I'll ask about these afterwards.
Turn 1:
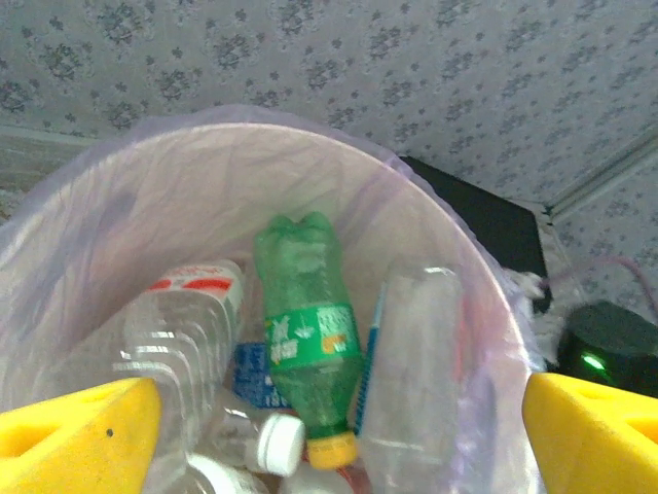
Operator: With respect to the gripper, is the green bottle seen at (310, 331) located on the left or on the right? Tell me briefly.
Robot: My answer: left.
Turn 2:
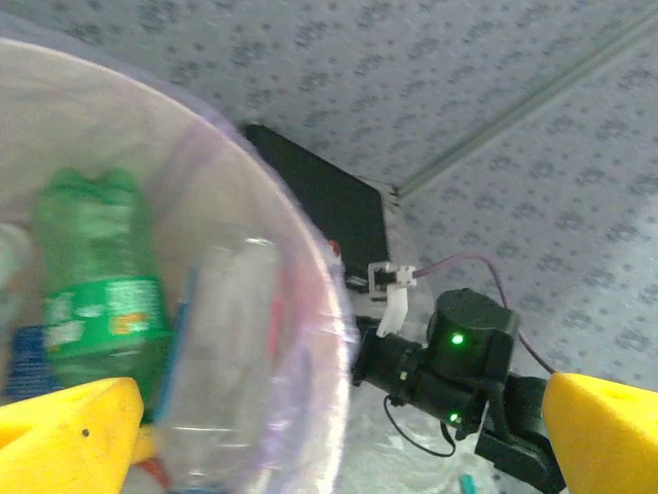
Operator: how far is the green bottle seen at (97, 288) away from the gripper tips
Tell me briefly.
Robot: Around 165 mm, I'd say.
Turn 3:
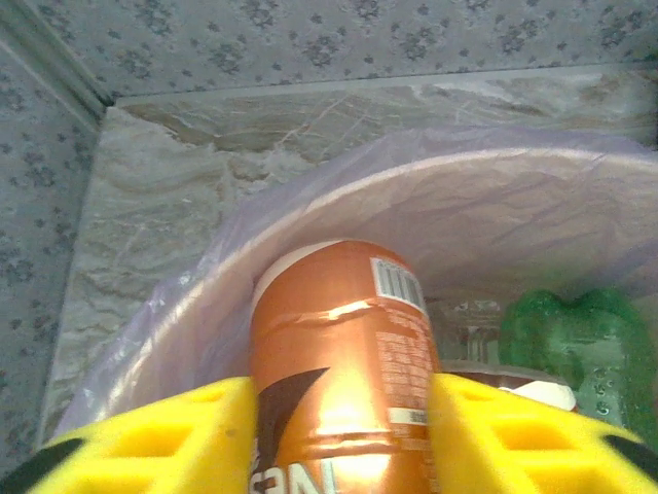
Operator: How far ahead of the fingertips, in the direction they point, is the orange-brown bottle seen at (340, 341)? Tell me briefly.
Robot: About 23 mm.
